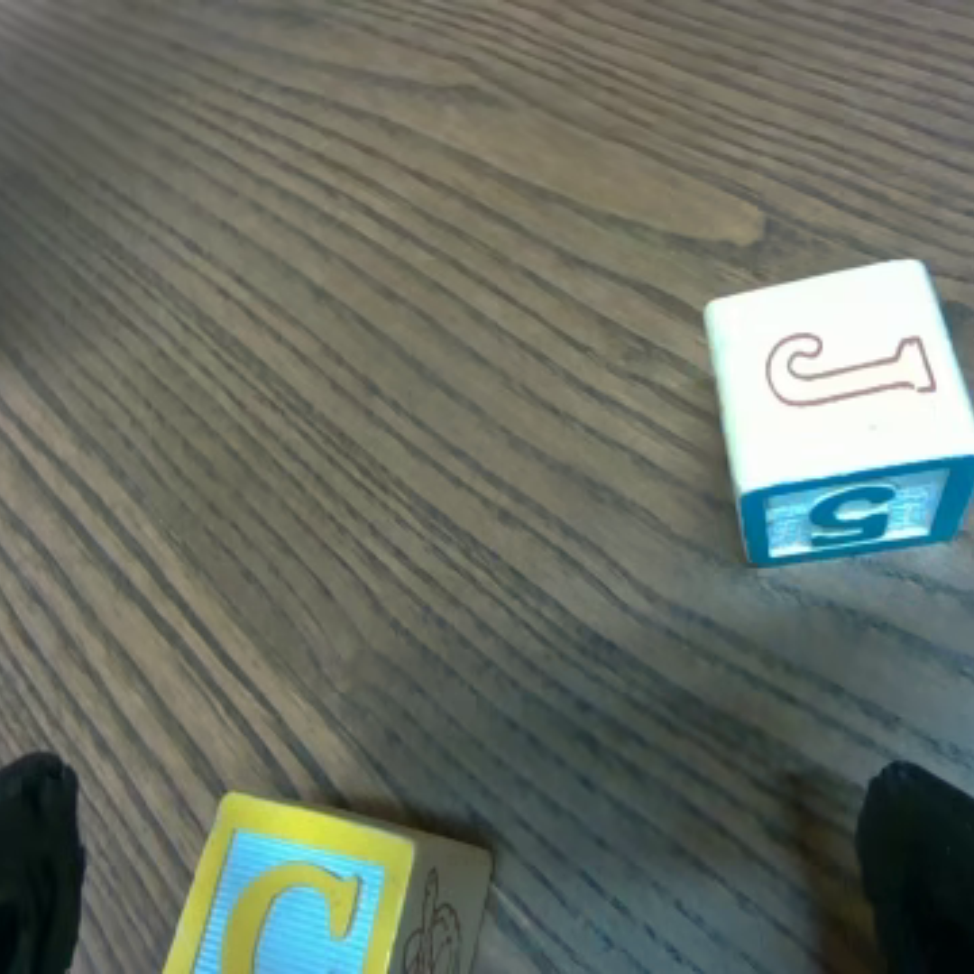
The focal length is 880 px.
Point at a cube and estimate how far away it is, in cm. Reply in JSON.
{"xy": [856, 445], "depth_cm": 11.1}
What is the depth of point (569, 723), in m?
0.138
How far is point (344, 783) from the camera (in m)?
0.146
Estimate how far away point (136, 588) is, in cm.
17.7
